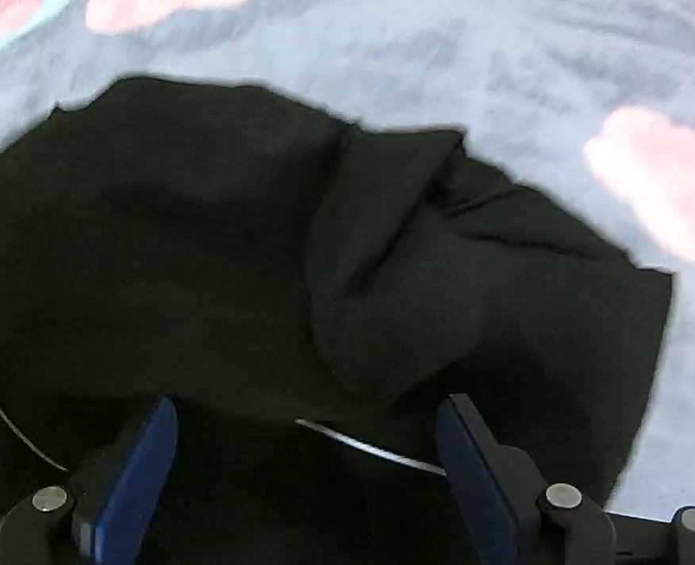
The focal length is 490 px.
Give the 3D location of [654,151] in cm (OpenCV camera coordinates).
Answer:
(23.7, -9.8, 31.0)

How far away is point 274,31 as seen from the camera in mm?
401

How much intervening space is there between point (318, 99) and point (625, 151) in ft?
0.79

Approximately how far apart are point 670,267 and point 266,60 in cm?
35.5

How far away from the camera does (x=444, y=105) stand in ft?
1.13

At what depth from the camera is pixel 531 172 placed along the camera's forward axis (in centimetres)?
31.3

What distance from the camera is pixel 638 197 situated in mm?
296

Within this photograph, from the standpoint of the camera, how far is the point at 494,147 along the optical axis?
0.33 m

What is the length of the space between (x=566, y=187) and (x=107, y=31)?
0.47 m

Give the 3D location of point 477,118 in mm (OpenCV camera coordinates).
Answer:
(97, -120, 336)

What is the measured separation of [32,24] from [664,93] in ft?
2.44

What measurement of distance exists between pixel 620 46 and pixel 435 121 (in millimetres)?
209

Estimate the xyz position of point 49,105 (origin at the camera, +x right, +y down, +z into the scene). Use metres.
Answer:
(-0.298, -0.179, 0.401)

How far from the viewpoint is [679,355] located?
0.25 meters

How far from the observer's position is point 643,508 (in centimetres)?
21.9

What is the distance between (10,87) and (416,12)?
0.45 metres

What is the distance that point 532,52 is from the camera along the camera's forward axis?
1.184ft

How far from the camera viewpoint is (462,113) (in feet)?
1.11
